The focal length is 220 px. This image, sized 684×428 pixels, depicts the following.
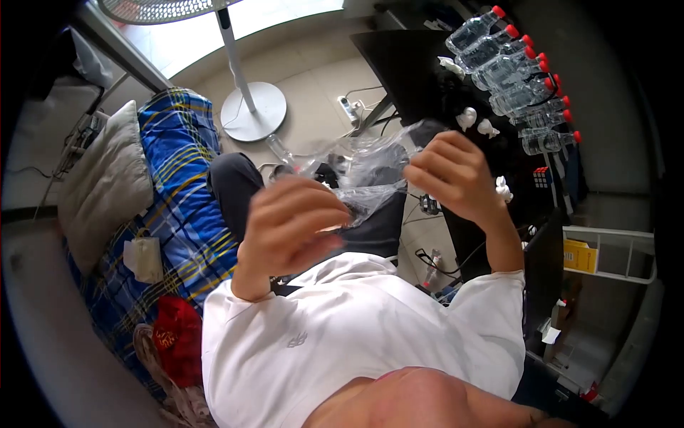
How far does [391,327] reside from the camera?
0.33 metres

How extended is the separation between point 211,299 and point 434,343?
391 mm

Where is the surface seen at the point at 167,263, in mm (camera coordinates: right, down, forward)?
(-553, 116, 555)

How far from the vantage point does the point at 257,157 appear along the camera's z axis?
1.02 metres

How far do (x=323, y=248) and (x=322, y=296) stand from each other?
292 millimetres

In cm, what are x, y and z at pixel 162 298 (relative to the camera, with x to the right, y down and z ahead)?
(-58.3, 23.7, 53.7)

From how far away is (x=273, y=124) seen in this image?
1.00m

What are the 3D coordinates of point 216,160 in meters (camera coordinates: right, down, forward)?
(-0.299, -0.169, 0.472)

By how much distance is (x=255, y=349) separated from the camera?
0.27 m

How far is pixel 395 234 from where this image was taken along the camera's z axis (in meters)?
0.62

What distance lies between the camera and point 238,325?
10.87 inches

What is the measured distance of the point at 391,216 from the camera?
60.4 centimetres

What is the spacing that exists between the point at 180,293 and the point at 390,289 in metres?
0.64

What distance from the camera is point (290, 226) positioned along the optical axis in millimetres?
178

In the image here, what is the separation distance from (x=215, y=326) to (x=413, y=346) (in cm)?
31.6

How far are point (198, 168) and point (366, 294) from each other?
1.885 ft

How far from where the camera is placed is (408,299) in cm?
42.9
